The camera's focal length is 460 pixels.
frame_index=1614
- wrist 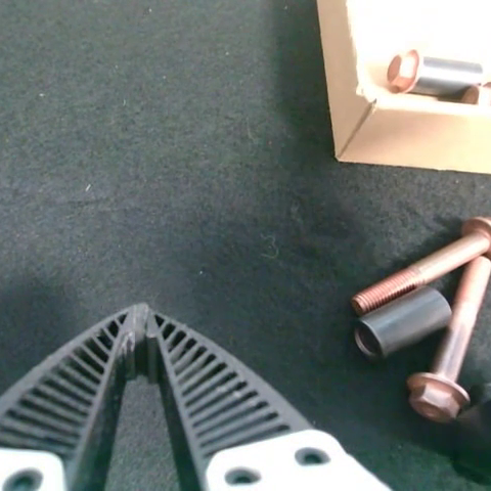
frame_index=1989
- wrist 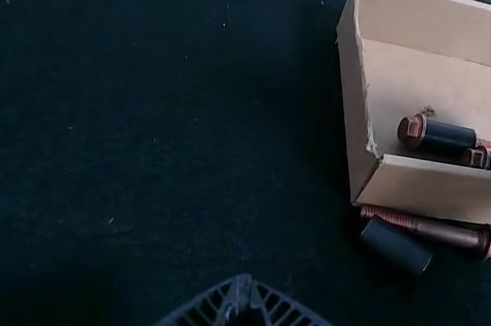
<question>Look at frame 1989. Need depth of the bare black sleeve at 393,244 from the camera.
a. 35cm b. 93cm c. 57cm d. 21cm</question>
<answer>d</answer>
